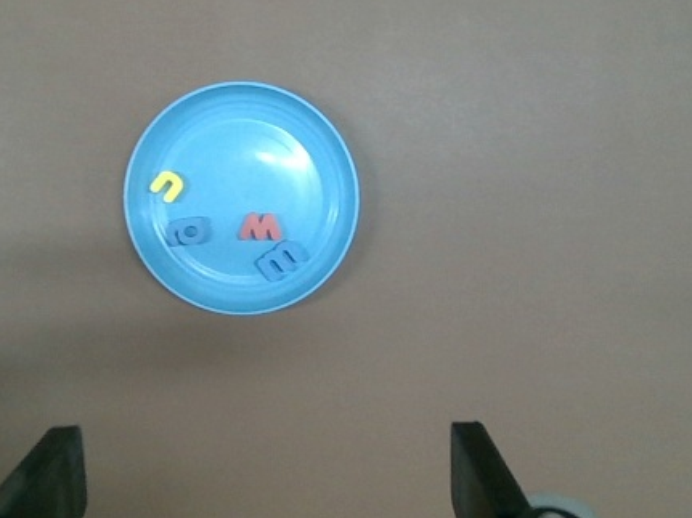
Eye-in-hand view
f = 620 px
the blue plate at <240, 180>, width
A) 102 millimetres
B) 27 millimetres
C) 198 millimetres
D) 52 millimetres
C)
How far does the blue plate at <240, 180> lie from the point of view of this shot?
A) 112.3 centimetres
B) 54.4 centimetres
B)
